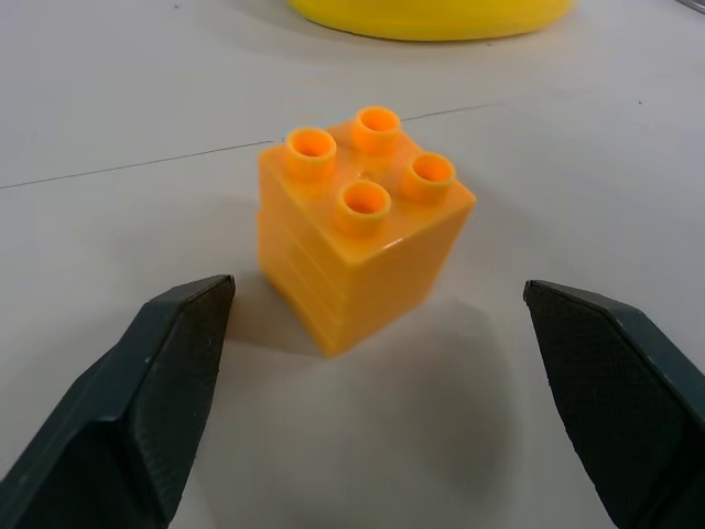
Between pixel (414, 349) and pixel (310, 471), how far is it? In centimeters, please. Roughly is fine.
It's about 3 cm.
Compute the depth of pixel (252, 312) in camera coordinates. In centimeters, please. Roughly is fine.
It's roughly 10 cm from the lens.
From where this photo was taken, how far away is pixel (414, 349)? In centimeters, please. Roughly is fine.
It's about 10 cm away.
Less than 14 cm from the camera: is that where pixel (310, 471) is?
Yes
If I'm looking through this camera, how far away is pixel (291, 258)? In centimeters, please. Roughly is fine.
It's about 9 cm away.
